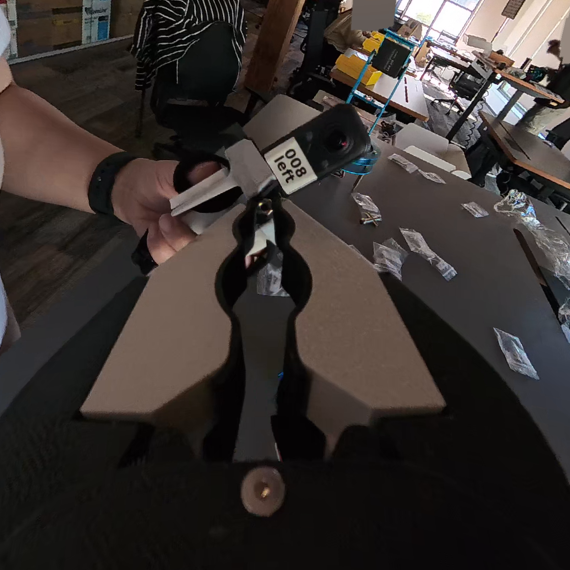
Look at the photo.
the spot at pixel <364, 301> distance to camera (centimetres) = 9
camera-to-spot at pixel <94, 73> distance (centimetres) = 265
measured depth of the spot at pixel <315, 382> (centimetres) = 7
farther from viewpoint the spot at pixel <530, 432> vs the spot at pixel <155, 102> = spot at pixel <155, 102>
